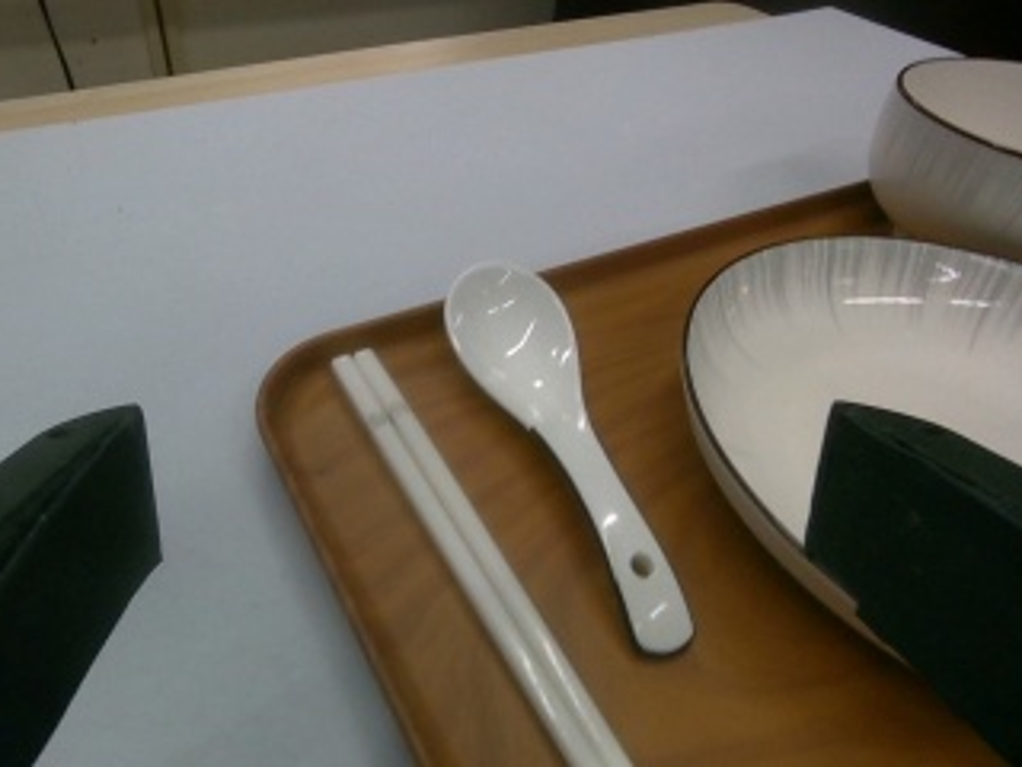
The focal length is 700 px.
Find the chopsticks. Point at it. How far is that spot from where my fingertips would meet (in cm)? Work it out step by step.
Where the fingertips would meet: at (471, 429), depth: about 11.4 cm
Chopsticks: at (455, 528), depth: about 18.8 cm
Ahead = object depth - fingertip depth = 18.8 - 11.4 = 7.4 cm
Right of the fingertips: about 0.2 cm
Down from the fingertips: about 3.2 cm
Total distance = sqrt(ahead^2 + right^2 + down^2) = sqrt(7.4^2 + 0.2^2 + 3.2^2) = 8.1 cm
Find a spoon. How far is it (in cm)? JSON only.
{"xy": [550, 397], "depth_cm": 21.6}
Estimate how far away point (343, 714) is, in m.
0.158
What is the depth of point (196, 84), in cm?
45.7
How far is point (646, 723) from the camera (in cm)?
15.9
